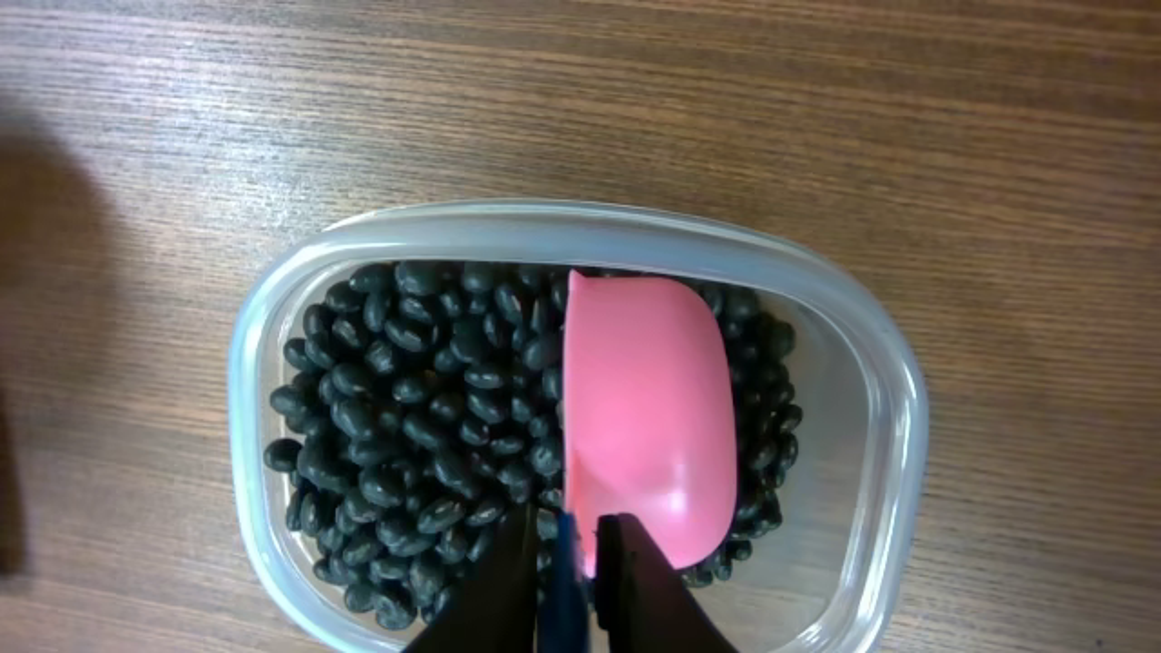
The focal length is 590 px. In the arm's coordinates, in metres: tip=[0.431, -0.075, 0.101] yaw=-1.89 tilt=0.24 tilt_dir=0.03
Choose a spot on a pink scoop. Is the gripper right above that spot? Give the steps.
Pink scoop: pixel (650, 450)
Where the gripper would land: (587, 459)
Offset right in the picture ≈ 0.013 m
Offset up in the picture ≈ 0.002 m
Picture right, in the arm's axes = (cos(yaw), sin(yaw)) = (cos(-1.89), sin(-1.89)) = (-0.314, -0.949)
Picture up, in the arm's axes = (-sin(yaw), cos(yaw)) = (0.949, -0.314)
Move = offset right * picture right + offset up * picture up = 0.013 * (-0.314, -0.949) + 0.002 * (0.949, -0.314) = (-0.002, -0.013) m
New position = tip + move = (0.431, -0.075) + (-0.002, -0.013) = (0.429, -0.088) m
Length of the move = sqrt((-0.002)^2 + (-0.013)^2) = 0.013 m
Lined up (within 0.02 m)? 0.013 < 0.02, so yes
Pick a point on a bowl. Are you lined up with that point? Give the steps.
Bowl: pixel (804, 599)
Where the gripper would land: (587, 459)
Offset right in the picture ≈ 0.075 m
Offset up in the picture ≈ -0.086 m
Picture right, in the arm's axes = (cos(yaw), sin(yaw)) = (cos(-1.89), sin(-1.89)) = (-0.314, -0.949)
Picture up, in the arm's axes = (-sin(yaw), cos(yaw)) = (0.949, -0.314)
Move = offset right * picture right + offset up * picture up = 0.075 * (-0.314, -0.949) + (-0.086) * (0.949, -0.314) = (-0.105, -0.044) m
New position = tip + move = (0.431, -0.075) + (-0.105, -0.044) = (0.326, -0.119) m
Length of the move = sqrt((-0.105)^2 + (-0.044)^2) = 0.114 m
Lined up (within 0.02 m)? 0.114 >= 0.02, so no
